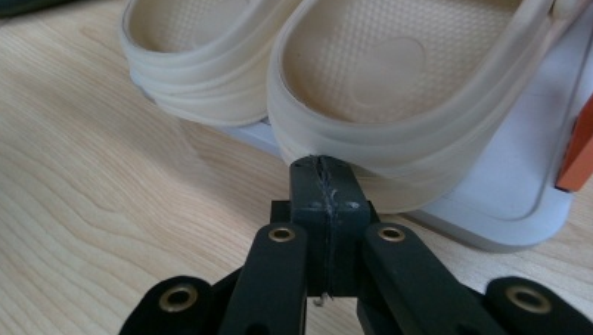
[request] The point at (x=155, y=111) and the point at (x=320, y=185): which one is nearer to the camera?
[reply] the point at (x=320, y=185)
[request] Tell me how far into the scene the point at (x=376, y=329) sits, measured from the camera.
[reply] 0.068 metres
[request] Report the point-to-point distance between the point at (x=483, y=242) and the point at (x=155, y=111).
[reply] 0.188 metres
[request] Need depth of the point at (x=229, y=47) from the camera.
[reply] 0.125 metres
